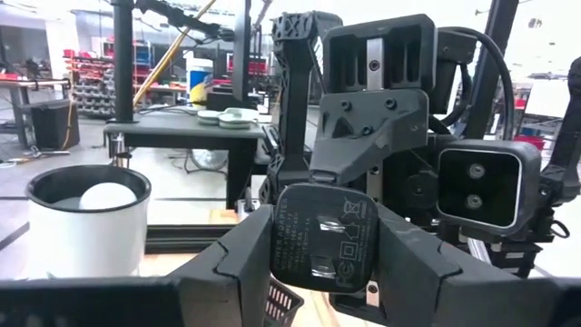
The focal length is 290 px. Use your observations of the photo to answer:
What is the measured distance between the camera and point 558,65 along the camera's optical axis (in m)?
3.462

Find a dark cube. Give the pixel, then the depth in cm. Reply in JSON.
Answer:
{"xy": [326, 240], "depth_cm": 9.4}

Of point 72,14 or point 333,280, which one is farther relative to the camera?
point 72,14

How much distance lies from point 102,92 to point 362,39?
4.344 meters

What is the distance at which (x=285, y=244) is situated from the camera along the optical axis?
0.095 m

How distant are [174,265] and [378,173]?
43.3 centimetres

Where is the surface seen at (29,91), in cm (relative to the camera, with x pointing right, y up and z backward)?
(-291.9, 82.9, -322.0)

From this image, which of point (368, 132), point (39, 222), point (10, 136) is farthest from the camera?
point (10, 136)

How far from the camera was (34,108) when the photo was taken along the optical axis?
305.3cm

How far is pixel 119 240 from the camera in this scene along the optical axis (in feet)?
0.963

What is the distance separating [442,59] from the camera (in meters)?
0.215

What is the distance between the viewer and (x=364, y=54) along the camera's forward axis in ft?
0.564

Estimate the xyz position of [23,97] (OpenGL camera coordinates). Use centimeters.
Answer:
(-292.0, 74.1, -314.6)

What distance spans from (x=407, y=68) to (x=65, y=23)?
4624 millimetres

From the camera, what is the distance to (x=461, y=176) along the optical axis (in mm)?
172

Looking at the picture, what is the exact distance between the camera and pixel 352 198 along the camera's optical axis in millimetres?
96

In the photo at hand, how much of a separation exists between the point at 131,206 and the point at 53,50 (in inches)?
172.46

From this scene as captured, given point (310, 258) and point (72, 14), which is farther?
point (72, 14)
